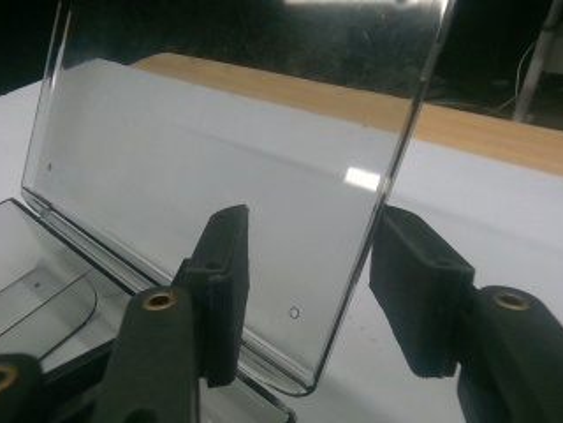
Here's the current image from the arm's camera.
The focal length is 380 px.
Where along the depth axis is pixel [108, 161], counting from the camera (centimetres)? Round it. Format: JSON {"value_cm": 17}
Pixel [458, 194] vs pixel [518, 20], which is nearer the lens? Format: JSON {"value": "pixel [458, 194]"}
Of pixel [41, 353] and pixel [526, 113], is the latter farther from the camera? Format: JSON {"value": true}
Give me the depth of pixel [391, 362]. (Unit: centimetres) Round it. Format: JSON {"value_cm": 16}
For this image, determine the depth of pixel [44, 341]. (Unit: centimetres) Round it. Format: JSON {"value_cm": 16}
